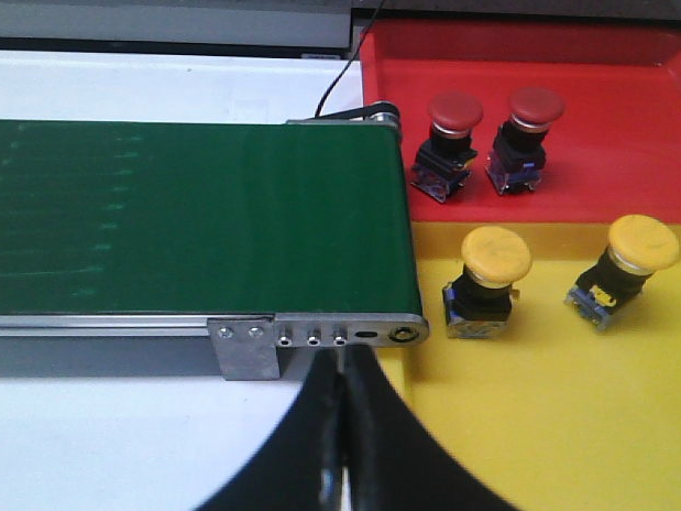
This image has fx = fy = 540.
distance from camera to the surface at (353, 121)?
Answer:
371 mm
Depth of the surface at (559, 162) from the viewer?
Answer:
450 mm
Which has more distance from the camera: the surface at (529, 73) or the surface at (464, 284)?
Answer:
The surface at (529, 73)
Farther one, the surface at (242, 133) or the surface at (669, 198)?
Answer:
The surface at (669, 198)
